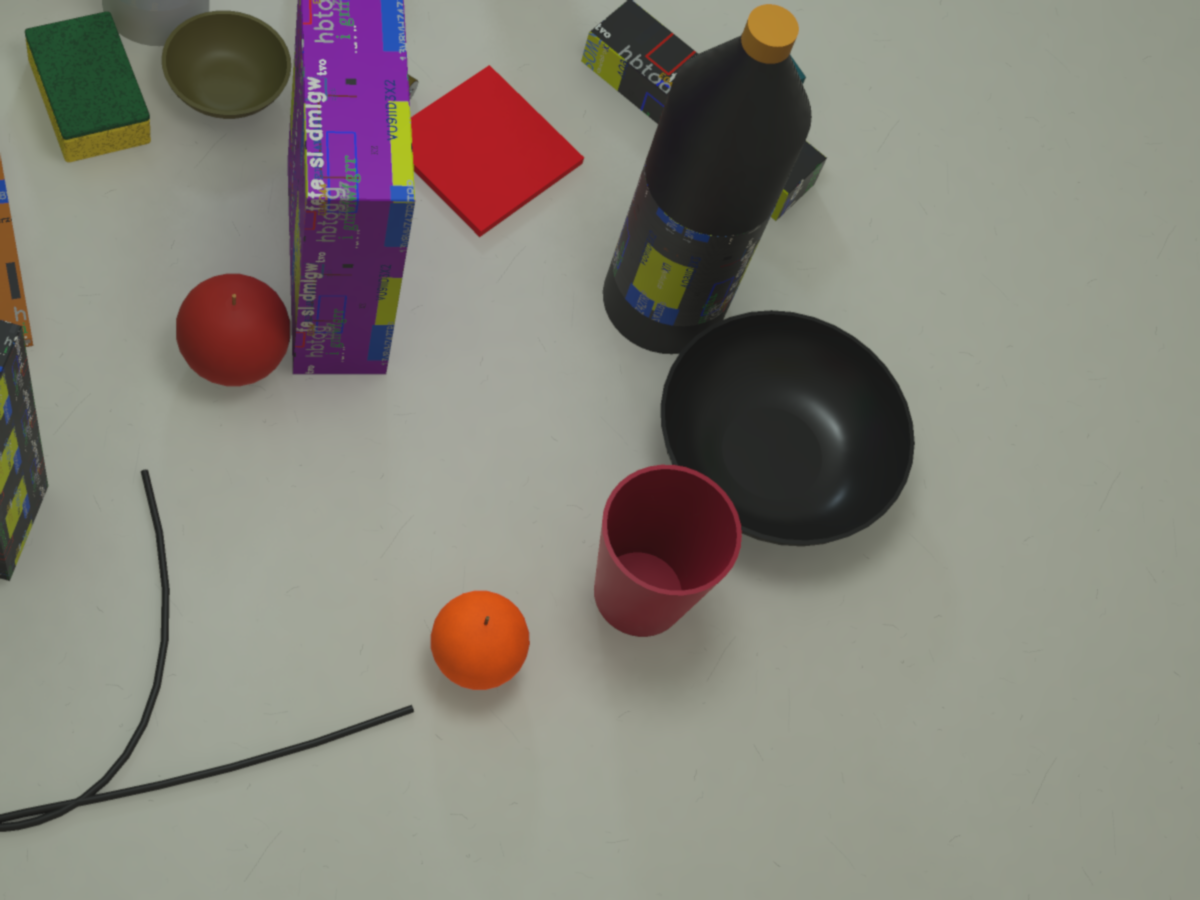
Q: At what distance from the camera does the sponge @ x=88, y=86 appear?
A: Looks like 5 feet.
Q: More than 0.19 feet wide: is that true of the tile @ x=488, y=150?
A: yep
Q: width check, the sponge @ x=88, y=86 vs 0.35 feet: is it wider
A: nope
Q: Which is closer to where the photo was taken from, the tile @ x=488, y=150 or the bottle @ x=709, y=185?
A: The nearer one is the bottle.
